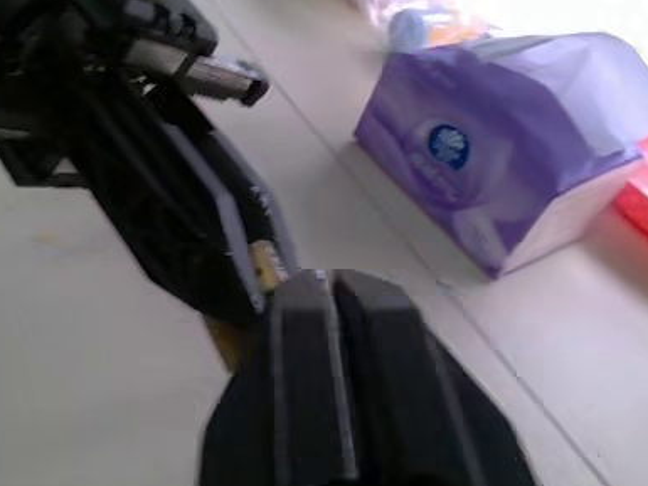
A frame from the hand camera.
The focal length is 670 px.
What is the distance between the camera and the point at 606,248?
42.3cm.
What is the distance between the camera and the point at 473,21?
45.9cm.
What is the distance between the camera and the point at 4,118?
14.1cm.
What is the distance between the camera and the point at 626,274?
41.3cm.
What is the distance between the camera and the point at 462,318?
34.2cm.
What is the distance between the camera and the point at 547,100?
32.4cm.
